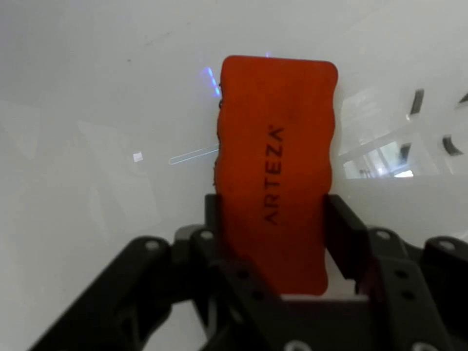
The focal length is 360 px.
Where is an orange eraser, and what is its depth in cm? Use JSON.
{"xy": [277, 117], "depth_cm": 16.6}
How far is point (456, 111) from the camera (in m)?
0.18
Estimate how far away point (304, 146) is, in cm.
16.5
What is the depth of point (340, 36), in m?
0.20
